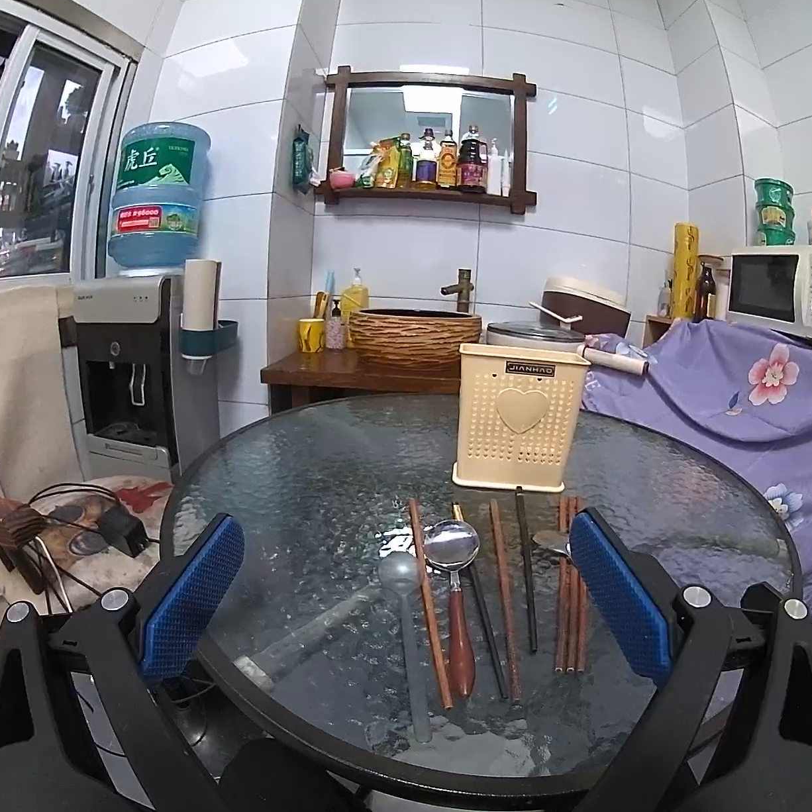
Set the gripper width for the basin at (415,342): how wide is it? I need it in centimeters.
15.0 cm
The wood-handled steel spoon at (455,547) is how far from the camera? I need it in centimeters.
31.4 cm
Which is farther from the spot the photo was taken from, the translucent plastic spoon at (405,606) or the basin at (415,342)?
The basin
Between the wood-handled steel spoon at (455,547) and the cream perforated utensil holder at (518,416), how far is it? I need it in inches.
6.7 in
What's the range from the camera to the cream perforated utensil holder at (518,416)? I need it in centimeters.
42.4 cm
